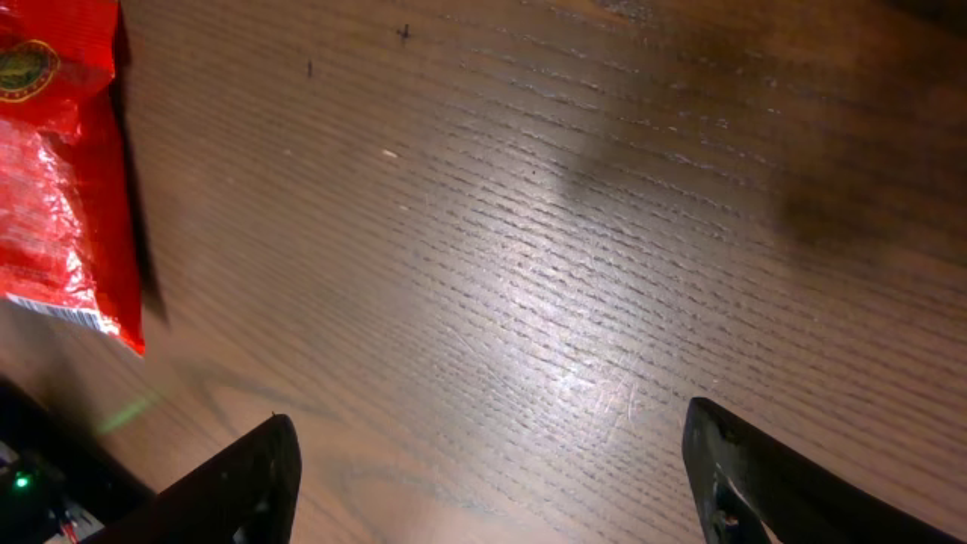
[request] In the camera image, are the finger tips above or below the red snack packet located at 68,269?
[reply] below
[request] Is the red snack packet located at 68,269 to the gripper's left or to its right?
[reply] left
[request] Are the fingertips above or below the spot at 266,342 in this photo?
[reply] below
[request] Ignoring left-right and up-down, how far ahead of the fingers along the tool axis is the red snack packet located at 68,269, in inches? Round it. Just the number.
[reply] 5
